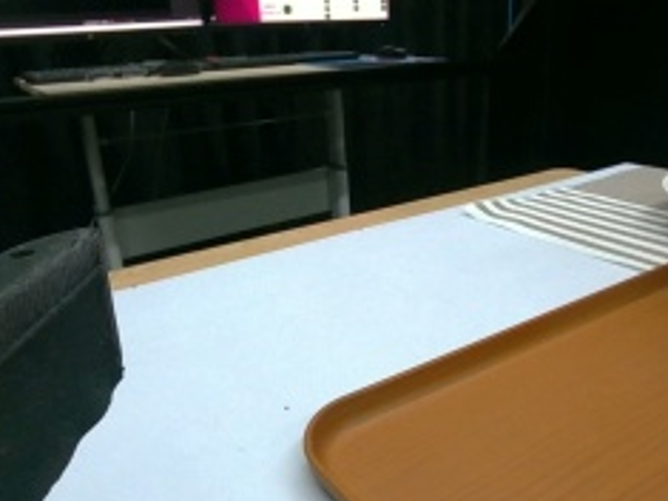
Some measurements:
From the viewpoint of this photo, pixel (x=21, y=140) is 1.81 m away.
Of the two, pixel (x=89, y=152) and pixel (x=211, y=491), the farther is pixel (x=89, y=152).
The image puts pixel (x=220, y=214) at a depth of 1.83 m.
Pixel (x=38, y=462) lies at roughly 0.07 m from the camera.
Between pixel (x=456, y=488) and pixel (x=117, y=132), the object deeper in the scene is pixel (x=117, y=132).
A straight line from pixel (x=21, y=140) to pixel (x=38, y=462) would be 1.96 m long.
